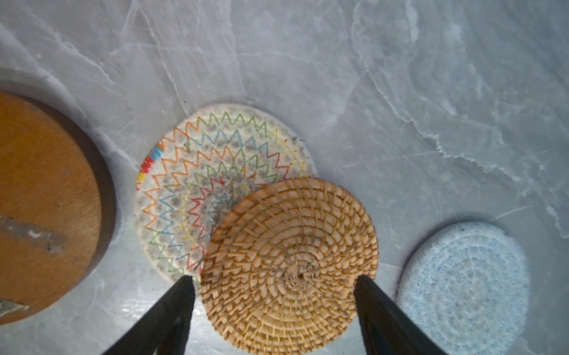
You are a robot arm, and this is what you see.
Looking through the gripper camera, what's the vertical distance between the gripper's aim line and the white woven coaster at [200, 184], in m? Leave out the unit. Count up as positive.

0.032

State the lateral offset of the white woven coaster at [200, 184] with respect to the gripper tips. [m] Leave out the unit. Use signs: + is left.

0.041

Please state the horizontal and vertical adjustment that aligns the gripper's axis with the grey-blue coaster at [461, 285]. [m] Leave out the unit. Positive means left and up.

(-0.129, -0.041)

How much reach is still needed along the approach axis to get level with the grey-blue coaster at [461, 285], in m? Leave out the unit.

0.027

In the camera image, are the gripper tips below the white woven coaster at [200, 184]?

yes

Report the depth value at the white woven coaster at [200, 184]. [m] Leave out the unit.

0.111

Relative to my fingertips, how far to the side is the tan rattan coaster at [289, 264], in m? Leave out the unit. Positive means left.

-0.008

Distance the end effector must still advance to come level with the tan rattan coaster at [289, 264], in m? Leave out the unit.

0.017

